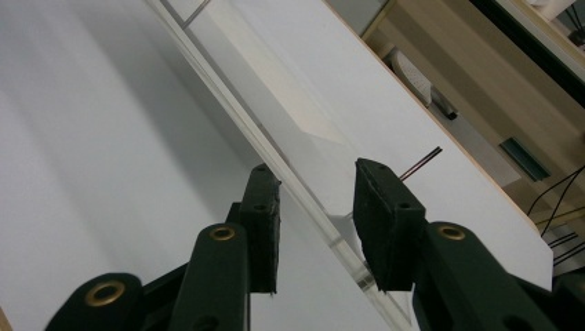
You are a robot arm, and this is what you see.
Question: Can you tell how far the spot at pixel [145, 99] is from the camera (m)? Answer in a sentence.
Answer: From where the picture was taken, the spot at pixel [145, 99] is about 0.23m away.

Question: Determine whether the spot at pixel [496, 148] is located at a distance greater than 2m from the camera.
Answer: no

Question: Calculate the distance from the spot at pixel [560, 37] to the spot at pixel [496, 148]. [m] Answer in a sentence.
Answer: The segment joining the spot at pixel [560, 37] and the spot at pixel [496, 148] has a length of 0.47m.

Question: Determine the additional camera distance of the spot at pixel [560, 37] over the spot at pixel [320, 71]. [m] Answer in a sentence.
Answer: Depth-wise, the spot at pixel [560, 37] exceeds the spot at pixel [320, 71] by 0.66m.

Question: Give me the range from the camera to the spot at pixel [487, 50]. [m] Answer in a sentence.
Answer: From the viewpoint of this photo, the spot at pixel [487, 50] is 1.22m away.

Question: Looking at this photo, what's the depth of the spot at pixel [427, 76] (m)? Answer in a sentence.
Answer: The camera is separated from the spot at pixel [427, 76] by 1.40m.

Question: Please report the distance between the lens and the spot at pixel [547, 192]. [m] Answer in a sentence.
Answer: The estimated depth of the spot at pixel [547, 192] from the camera is 1.27m.

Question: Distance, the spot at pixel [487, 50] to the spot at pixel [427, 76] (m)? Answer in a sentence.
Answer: The distance of the spot at pixel [487, 50] from the spot at pixel [427, 76] is about 0.26m.

